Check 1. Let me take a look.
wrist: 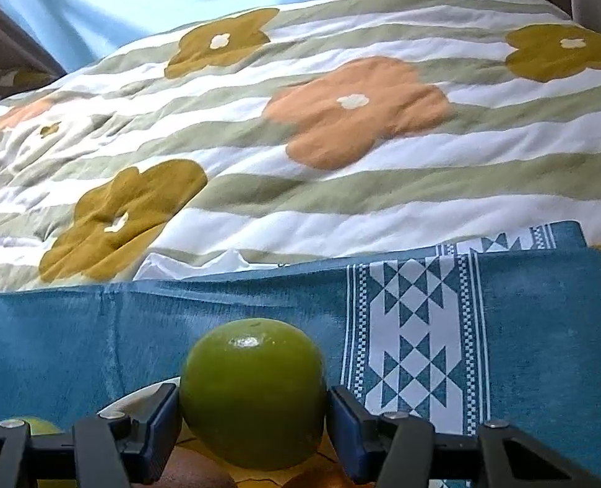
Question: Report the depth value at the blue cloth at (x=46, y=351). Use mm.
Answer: 276

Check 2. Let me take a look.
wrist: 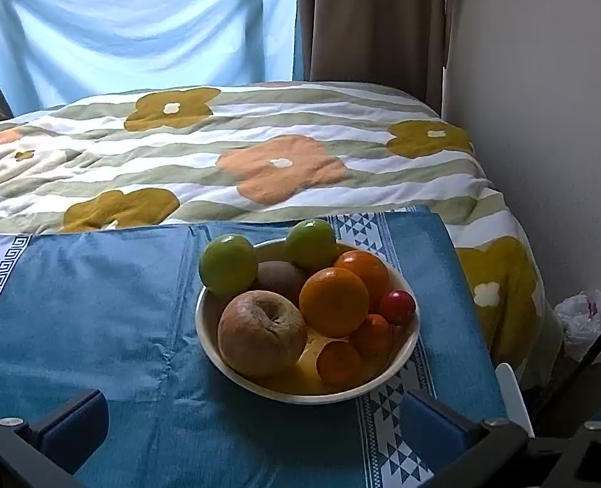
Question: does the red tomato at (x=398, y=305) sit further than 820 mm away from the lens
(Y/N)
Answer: N.

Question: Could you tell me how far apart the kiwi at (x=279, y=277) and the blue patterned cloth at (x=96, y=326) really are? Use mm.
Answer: 195

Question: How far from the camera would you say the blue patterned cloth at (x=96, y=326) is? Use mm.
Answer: 434

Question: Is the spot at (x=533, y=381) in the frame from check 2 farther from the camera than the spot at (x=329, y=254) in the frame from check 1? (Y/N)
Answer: Y.

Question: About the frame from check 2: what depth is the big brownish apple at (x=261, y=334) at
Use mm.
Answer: 343

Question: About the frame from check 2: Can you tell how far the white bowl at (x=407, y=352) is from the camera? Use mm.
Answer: 373

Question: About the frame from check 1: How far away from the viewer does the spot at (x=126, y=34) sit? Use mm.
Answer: 1417

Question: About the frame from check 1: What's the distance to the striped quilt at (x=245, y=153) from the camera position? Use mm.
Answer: 692

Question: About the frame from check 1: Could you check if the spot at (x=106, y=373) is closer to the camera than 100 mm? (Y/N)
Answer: N.

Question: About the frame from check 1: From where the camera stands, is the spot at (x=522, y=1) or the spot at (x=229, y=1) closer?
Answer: spot at (x=522, y=1)

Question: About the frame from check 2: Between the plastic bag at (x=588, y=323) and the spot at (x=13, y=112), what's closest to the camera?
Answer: plastic bag at (x=588, y=323)

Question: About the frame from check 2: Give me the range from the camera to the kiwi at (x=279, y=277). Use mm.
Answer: 438

